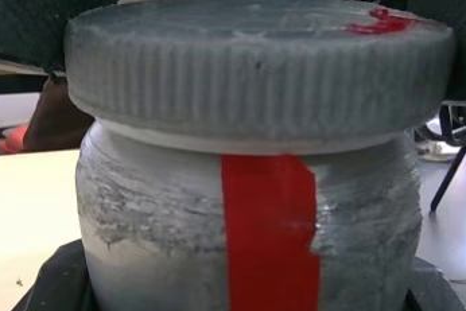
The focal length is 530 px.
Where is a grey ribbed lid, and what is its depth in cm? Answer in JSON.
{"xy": [261, 69], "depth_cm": 5.2}
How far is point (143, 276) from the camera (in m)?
0.062
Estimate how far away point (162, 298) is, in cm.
6.2
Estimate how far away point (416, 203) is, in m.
0.065
